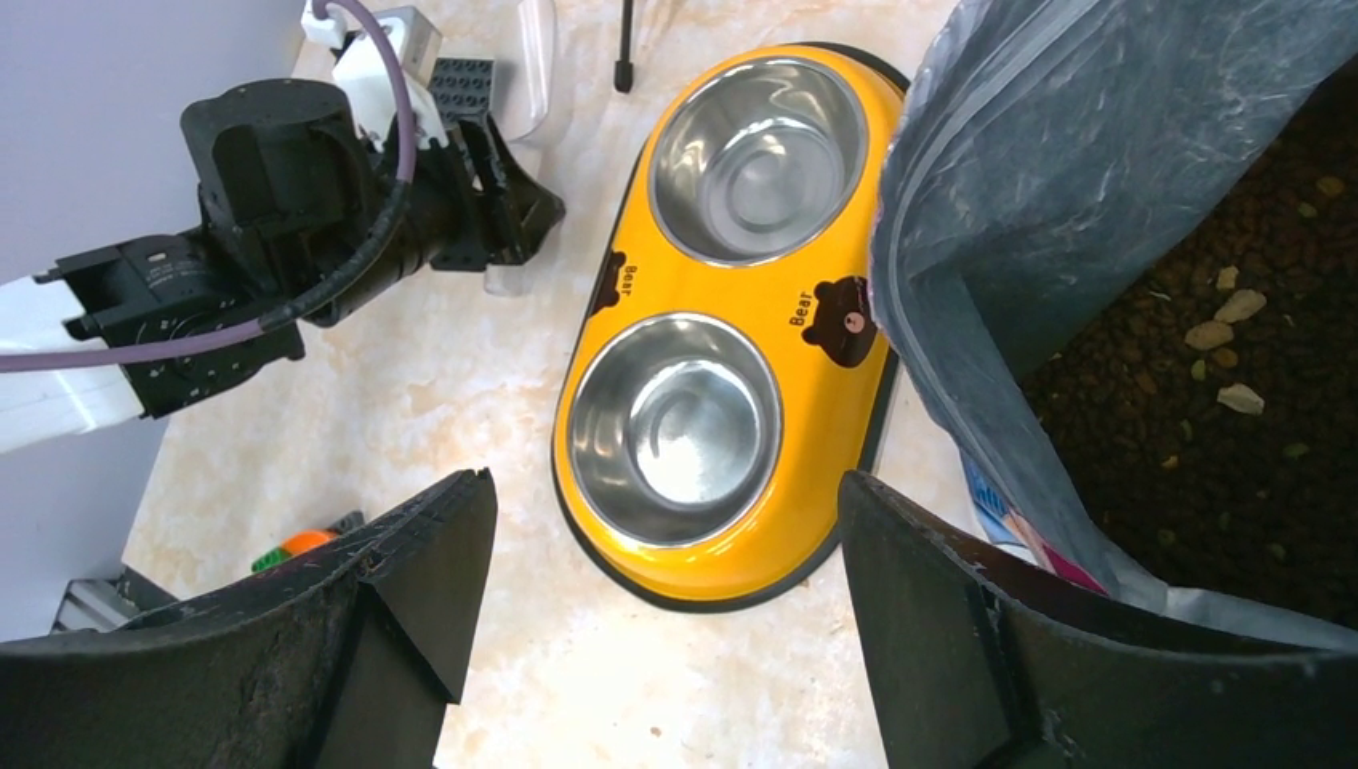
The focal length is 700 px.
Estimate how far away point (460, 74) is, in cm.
60.2
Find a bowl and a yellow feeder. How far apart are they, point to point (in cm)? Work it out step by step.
Bowl: pixel (676, 409), depth ≈ 44.8 cm
Yellow feeder: pixel (732, 367), depth ≈ 42.7 cm
Offset in the image plane ≈ 4.3 cm
Depth offset = 44.8 - 42.7 = 2.1 cm
Total distance = sqrt(offset in the image plane^2 + depth offset^2) = sqrt(4.3^2 + 2.1^2) = 4.8 cm
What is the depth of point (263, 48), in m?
0.750
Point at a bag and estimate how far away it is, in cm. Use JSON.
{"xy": [1096, 111], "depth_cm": 12.8}
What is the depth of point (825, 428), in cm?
38.0
